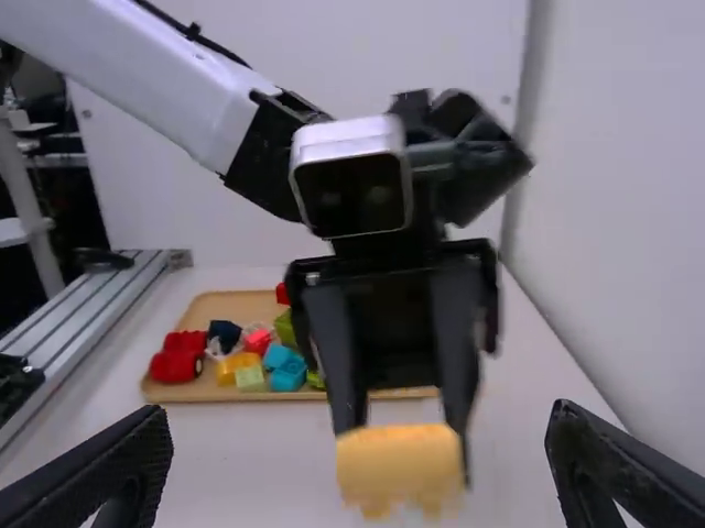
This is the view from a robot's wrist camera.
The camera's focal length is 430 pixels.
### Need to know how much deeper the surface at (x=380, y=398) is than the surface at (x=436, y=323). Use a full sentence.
The depth offset of the surface at (x=380, y=398) relative to the surface at (x=436, y=323) is 35.4 centimeters.

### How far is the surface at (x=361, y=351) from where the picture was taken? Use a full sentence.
The image puts the surface at (x=361, y=351) at a depth of 21.7 centimeters.

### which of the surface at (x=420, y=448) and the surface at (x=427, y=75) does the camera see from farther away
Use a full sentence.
In terms of distance to the camera, between the surface at (x=420, y=448) and the surface at (x=427, y=75) the larger belongs to the surface at (x=427, y=75).

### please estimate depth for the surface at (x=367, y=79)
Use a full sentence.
The surface at (x=367, y=79) has a depth from the camera of 73.1 centimeters.

